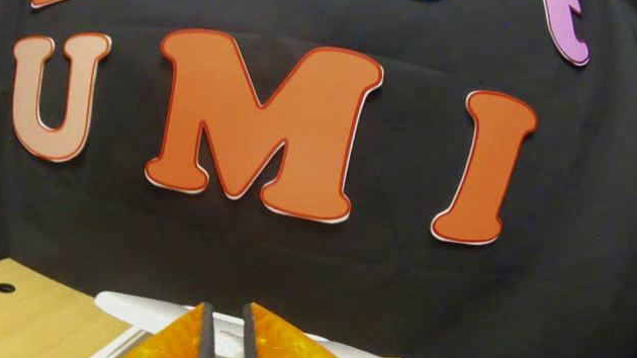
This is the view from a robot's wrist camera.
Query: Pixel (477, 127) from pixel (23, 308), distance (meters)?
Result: 0.978 m
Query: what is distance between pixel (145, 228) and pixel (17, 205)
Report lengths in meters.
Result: 0.396 m
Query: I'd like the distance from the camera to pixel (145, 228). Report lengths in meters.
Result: 0.528 m
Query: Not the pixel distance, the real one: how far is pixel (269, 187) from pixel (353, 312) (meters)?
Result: 0.326 m
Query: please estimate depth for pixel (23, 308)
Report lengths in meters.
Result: 0.421 m
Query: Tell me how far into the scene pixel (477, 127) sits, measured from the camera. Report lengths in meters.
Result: 0.484 m
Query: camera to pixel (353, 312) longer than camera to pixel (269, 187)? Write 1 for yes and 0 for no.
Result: 1
